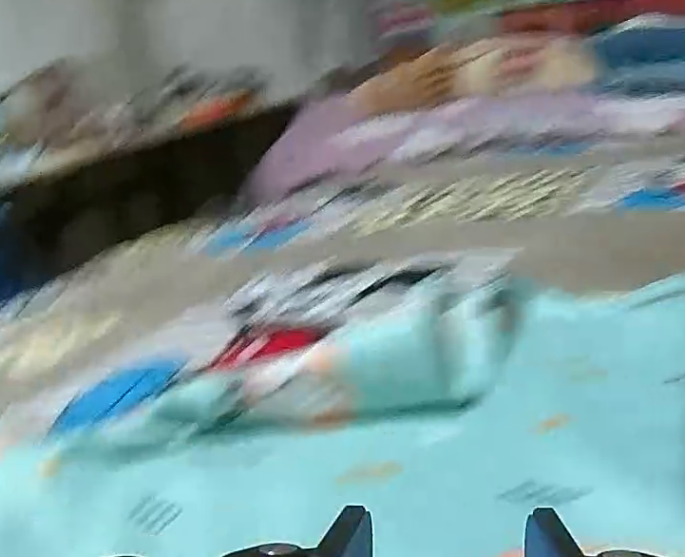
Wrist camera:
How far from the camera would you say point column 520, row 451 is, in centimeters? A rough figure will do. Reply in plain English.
The camera sees point column 520, row 451 at a depth of 26 centimeters.
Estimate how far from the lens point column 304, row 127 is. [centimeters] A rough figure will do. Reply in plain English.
In camera coordinates, point column 304, row 127 has a depth of 173 centimeters.
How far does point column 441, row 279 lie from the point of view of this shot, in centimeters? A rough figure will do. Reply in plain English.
The range from the camera to point column 441, row 279 is 53 centimeters.
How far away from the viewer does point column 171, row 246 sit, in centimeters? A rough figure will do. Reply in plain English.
Relative to the camera, point column 171, row 246 sits at a depth of 103 centimeters.
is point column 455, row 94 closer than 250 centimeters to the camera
yes
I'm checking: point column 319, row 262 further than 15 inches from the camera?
yes
